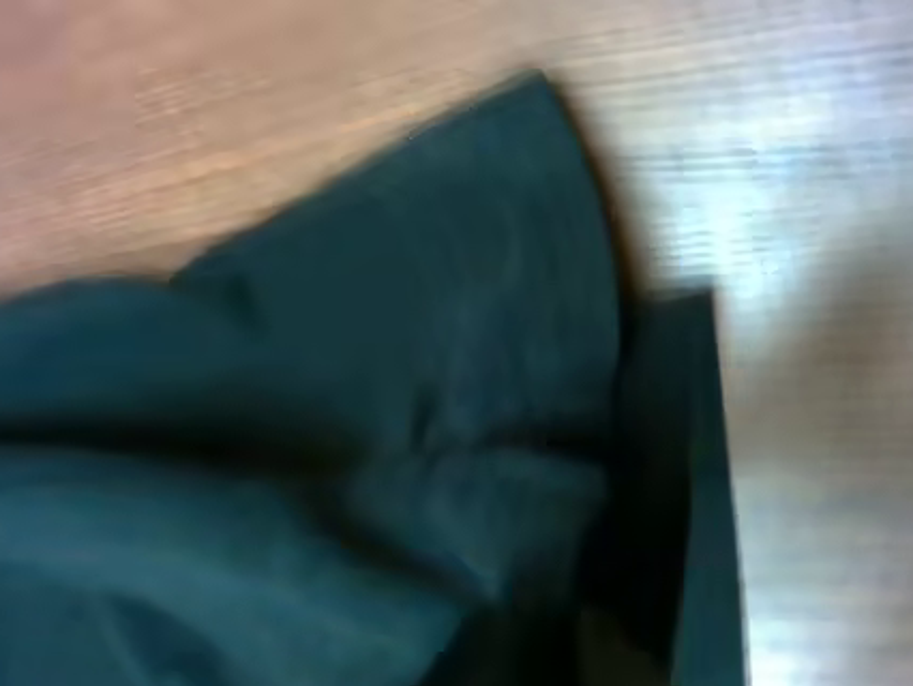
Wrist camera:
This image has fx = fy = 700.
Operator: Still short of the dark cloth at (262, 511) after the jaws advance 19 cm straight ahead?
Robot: No.
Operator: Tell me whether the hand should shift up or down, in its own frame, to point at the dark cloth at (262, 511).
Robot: Down.
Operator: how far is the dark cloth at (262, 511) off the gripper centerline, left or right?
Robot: Left by 4.0 in.
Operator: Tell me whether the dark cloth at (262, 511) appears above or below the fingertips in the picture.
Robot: Above.
